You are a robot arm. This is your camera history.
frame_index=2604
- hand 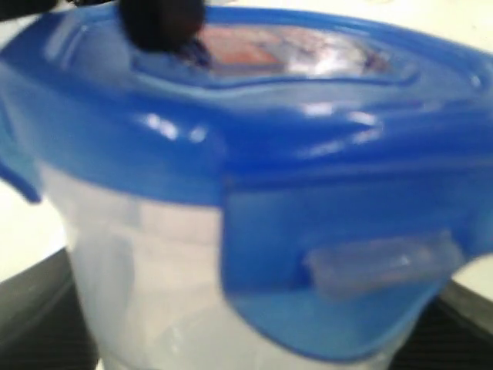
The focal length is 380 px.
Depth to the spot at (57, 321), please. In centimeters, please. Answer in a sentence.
The distance from the camera to the spot at (57, 321) is 7.8 centimetres.

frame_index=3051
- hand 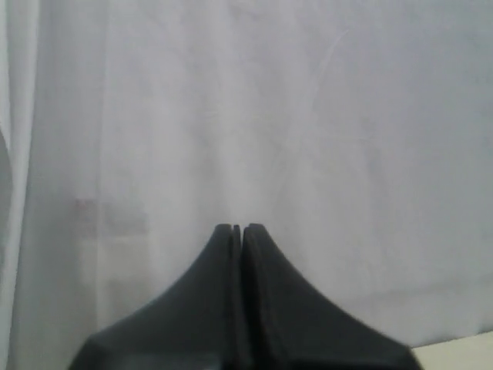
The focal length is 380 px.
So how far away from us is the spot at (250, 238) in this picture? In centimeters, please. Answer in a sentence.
The z-distance from the camera to the spot at (250, 238) is 10.4 centimetres.

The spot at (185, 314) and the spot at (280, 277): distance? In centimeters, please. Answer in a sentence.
Going straight from the spot at (185, 314) to the spot at (280, 277) covers 2.5 centimetres.

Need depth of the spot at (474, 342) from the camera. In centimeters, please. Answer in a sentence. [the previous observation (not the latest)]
Along the camera's viewing axis, the spot at (474, 342) is 6.4 centimetres out.

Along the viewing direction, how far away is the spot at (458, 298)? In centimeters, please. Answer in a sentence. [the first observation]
Looking through the camera, the spot at (458, 298) is about 8.1 centimetres away.

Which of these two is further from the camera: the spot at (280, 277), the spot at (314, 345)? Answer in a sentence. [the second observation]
In terms of distance to the camera, between the spot at (280, 277) and the spot at (314, 345) the larger belongs to the spot at (280, 277).

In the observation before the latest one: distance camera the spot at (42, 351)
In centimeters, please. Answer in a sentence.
The spot at (42, 351) lies at roughly 7.3 centimetres from the camera.

